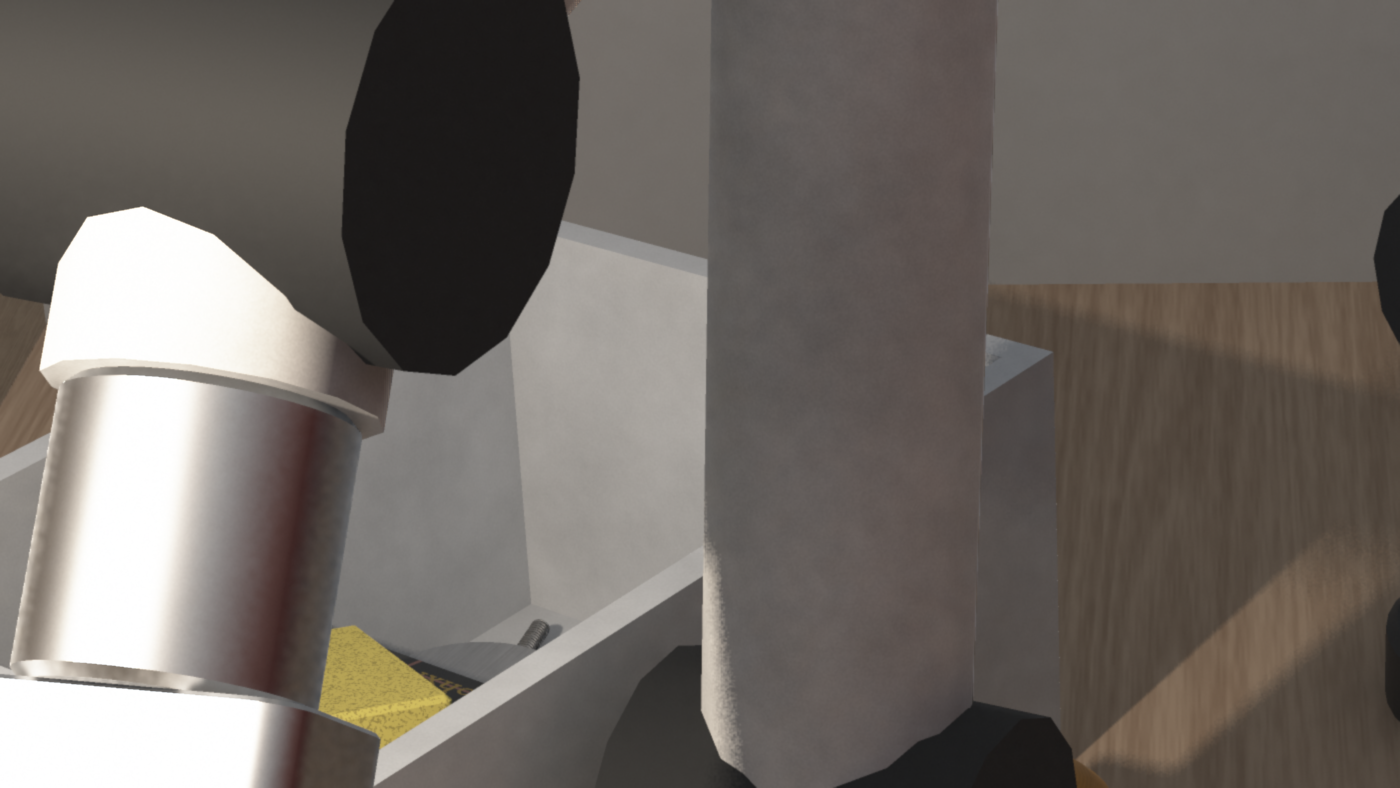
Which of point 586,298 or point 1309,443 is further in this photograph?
point 1309,443

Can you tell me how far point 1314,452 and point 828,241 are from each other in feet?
2.133

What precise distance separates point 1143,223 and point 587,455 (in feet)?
1.328

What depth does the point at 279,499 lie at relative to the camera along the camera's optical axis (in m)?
0.980

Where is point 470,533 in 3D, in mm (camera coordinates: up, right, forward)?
(-55, -90, 1669)

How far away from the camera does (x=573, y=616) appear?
5.570ft

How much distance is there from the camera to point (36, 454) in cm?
147.4

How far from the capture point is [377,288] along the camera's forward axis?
977 mm

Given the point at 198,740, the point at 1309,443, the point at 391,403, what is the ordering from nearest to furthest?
the point at 198,740
the point at 391,403
the point at 1309,443

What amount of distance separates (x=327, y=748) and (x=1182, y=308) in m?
1.029

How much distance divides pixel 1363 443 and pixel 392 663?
22.98 inches

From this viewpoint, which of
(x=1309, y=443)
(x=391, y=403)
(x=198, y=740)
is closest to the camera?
(x=198, y=740)

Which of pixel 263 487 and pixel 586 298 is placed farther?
pixel 586 298

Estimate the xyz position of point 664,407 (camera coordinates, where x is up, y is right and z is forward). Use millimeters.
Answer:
(-5, -14, 1621)

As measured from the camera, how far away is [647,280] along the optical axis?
5.254ft

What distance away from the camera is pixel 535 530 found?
169.3cm

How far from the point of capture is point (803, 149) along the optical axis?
1195 millimetres

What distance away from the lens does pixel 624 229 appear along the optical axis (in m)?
1.989

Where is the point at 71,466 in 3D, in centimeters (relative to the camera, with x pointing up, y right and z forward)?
(-1.7, -14.5, 98.5)

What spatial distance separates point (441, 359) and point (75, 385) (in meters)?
0.086

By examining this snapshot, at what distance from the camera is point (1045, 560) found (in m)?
1.535

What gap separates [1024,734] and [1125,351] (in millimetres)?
657

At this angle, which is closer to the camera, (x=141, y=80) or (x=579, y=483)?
(x=141, y=80)
